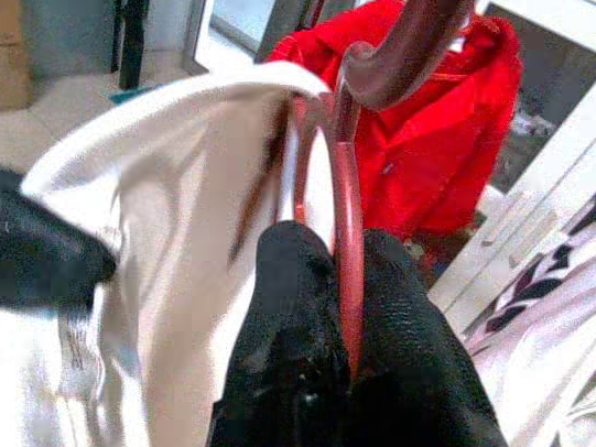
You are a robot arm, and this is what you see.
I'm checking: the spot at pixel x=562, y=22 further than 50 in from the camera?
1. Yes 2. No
2
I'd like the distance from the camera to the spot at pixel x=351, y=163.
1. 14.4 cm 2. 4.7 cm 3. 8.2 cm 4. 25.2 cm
3
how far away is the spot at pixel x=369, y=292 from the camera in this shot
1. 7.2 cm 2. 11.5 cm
1
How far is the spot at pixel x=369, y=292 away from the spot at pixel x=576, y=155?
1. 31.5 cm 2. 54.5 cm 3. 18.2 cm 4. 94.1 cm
4
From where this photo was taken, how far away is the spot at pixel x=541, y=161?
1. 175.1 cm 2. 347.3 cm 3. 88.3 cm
3
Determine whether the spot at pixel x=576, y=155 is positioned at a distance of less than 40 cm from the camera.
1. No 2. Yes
1
